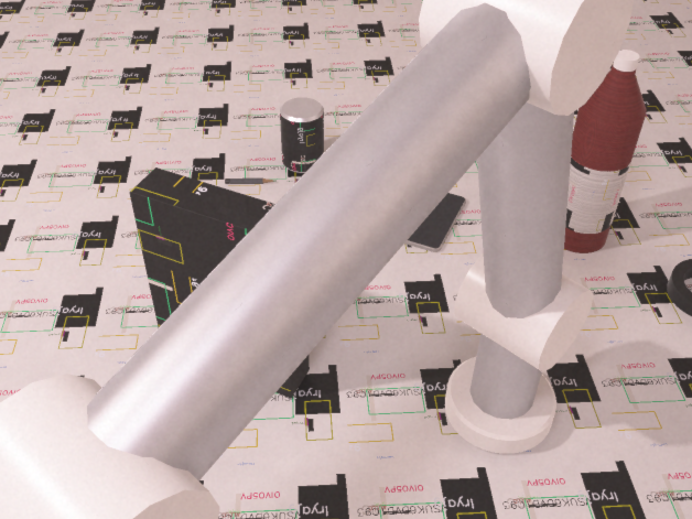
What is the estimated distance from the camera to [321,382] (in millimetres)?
1039

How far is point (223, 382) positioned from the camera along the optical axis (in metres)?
0.44

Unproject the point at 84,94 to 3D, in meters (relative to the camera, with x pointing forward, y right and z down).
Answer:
(1.561, -0.520, -0.328)

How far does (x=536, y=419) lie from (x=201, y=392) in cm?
62.3

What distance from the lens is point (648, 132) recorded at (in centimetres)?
148.2

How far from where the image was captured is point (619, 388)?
104.2 cm

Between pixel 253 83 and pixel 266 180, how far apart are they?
0.34 meters

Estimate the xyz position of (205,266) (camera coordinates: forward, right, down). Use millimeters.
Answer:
(921, -164, 8)

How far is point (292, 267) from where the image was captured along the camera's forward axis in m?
0.46

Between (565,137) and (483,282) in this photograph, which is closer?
(565,137)

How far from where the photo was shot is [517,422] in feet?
3.14

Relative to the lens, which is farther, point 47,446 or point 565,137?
point 565,137

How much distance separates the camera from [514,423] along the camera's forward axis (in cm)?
95.5

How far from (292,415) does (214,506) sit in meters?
0.56

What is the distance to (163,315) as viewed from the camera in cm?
102.6

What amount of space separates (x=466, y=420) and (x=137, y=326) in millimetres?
473
